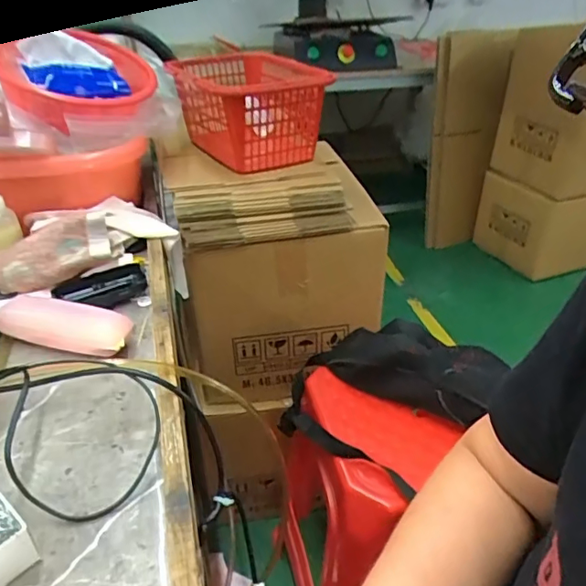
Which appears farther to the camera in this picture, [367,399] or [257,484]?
[257,484]

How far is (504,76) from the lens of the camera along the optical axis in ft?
6.417

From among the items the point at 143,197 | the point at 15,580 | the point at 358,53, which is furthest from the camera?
the point at 358,53

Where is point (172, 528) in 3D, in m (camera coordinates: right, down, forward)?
(-0.086, 0.168, 0.379)

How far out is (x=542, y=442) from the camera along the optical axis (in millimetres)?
304

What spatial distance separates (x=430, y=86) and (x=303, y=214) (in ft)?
6.333

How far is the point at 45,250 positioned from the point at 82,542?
1.225ft

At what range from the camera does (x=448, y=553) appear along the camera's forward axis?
0.315 meters

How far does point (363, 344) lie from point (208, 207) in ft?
0.943

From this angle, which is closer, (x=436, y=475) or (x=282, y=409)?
(x=436, y=475)

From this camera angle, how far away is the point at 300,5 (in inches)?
73.78

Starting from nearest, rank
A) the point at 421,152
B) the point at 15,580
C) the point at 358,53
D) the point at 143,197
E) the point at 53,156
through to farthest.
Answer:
1. the point at 15,580
2. the point at 53,156
3. the point at 143,197
4. the point at 358,53
5. the point at 421,152

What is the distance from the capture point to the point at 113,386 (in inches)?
21.01

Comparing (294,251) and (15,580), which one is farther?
(294,251)

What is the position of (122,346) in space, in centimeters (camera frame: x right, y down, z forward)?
(-17.8, 5.5, 55.7)

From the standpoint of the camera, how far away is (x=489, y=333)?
1702mm

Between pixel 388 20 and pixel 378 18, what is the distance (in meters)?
0.053

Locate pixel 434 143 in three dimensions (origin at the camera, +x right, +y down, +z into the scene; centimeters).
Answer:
(51.5, -54.1, 194.9)

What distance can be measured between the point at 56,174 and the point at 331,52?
1237 millimetres

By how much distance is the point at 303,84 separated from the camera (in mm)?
772

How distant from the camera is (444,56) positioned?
5.710 feet

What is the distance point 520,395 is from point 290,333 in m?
0.585

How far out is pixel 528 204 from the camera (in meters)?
1.810
